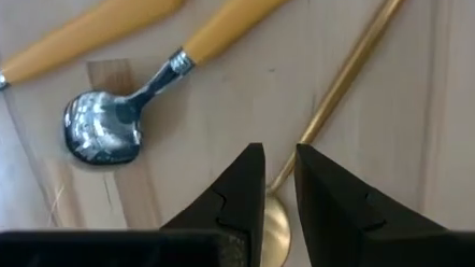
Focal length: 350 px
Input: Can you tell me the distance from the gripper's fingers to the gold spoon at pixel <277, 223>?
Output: Measured from the fingertips, the gold spoon at pixel <277, 223> is 8.7 centimeters away.
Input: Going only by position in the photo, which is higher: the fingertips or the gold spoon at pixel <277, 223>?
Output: In the photo, the fingertips appear higher than the gold spoon at pixel <277, 223>.
